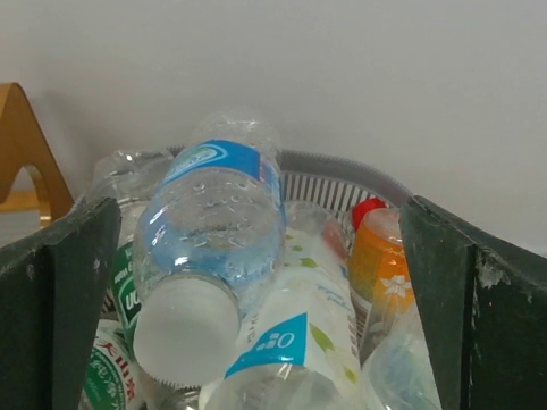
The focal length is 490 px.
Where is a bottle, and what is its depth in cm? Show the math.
Pixel: (207, 249)
Opposite edges: (143, 215), (270, 278)
Size in the image = √((270 − 143)² + (278 − 215)²) = 142 px
Real size ≈ 5.7 cm
Distance = focal length × real size ÷ size in the image = 490 × 5.7 ÷ 142 = 19.7 cm
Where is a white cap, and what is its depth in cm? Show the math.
Pixel: (186, 328)
Opposite edges: (175, 385), (200, 279)
Size in the image = √((200 − 175)² + (385 − 279)²) = 109 px
Real size ≈ 3.3 cm
Distance = focal length × real size ÷ size in the image = 490 × 3.3 ÷ 109 = 14.8 cm
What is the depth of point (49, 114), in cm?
44.6
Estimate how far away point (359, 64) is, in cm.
40.0
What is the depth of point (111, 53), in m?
0.39
